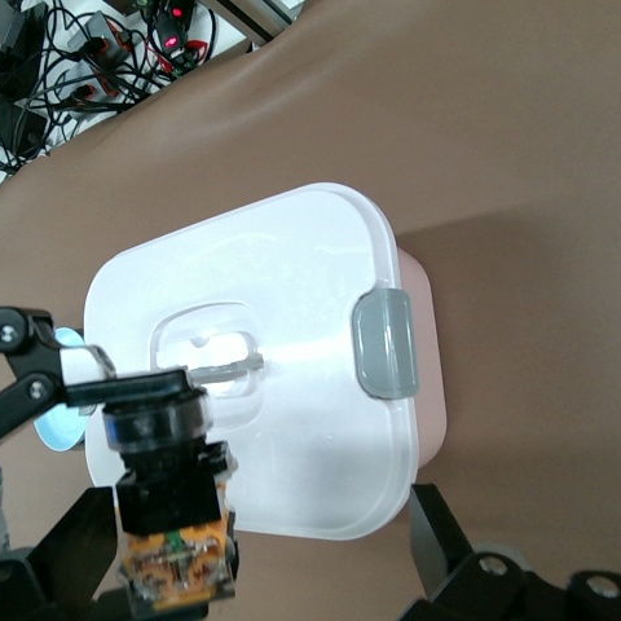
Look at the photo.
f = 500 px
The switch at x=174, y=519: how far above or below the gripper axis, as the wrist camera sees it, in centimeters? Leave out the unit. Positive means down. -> 0.7
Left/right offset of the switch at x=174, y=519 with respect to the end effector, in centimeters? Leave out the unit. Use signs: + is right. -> -2.9
